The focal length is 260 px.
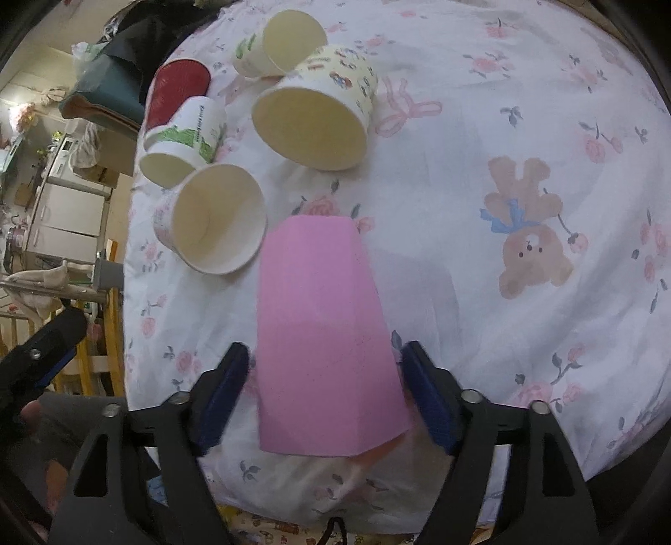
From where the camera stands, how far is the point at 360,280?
10.0 centimetres

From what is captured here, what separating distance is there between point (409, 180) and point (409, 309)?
7.2 cm

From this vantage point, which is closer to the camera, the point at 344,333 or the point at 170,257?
the point at 344,333

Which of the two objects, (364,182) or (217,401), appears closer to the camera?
(217,401)

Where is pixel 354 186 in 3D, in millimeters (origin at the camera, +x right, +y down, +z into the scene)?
(18, -56, 150)

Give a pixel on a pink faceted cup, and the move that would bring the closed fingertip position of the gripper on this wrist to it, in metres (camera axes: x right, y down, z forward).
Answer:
(323, 336), offset (-0.002, -0.017, -0.044)

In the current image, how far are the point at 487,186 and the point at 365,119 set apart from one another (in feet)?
0.242

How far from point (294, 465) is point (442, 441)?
10.4 cm

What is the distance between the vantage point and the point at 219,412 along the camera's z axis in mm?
72

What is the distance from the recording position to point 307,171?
0.167 meters

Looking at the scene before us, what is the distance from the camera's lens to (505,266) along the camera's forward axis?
10.3 centimetres

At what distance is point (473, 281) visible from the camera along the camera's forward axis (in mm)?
111

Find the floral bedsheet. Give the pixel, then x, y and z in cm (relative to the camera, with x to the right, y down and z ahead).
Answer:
(482, 138), at (9.3, -8.2, 11.5)

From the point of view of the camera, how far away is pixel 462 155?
12.0 cm

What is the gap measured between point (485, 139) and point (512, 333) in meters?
0.109

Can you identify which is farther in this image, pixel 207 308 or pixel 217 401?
pixel 207 308

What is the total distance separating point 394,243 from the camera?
134 mm

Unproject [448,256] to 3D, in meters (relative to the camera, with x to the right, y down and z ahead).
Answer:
(0.062, -0.011, 0.119)

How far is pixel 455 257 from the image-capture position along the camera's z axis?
0.117 metres
